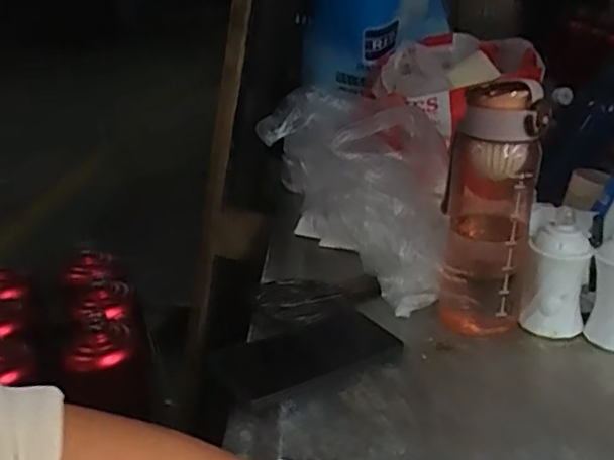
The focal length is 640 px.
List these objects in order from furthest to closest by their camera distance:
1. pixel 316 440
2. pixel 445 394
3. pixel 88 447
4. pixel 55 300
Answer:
pixel 55 300, pixel 445 394, pixel 316 440, pixel 88 447

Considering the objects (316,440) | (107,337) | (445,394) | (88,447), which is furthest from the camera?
(107,337)

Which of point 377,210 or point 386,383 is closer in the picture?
point 386,383

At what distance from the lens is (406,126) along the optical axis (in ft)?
2.455

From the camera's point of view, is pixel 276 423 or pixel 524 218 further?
pixel 524 218

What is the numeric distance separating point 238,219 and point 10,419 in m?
0.867

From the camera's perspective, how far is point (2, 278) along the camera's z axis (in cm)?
81.0

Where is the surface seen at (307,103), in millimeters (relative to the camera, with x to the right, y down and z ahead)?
(1, -168, 851)

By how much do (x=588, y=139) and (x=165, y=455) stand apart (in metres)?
0.837

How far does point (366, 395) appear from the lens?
53.7cm

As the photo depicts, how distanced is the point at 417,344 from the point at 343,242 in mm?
196

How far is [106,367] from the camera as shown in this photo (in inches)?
25.55

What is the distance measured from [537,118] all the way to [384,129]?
0.229 m

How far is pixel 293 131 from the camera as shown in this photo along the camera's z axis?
845 mm

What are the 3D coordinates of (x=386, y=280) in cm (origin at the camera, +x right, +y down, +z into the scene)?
(8.3, 5.3, 67.3)

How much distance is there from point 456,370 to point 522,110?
0.234 metres

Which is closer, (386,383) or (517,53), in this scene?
(386,383)

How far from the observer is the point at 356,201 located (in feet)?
2.400

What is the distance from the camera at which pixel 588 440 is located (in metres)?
0.482

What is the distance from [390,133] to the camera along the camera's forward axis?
0.749 metres

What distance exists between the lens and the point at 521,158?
0.568m

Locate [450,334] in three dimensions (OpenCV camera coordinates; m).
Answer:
(0.142, 0.103, 0.635)

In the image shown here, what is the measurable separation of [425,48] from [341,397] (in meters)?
0.638
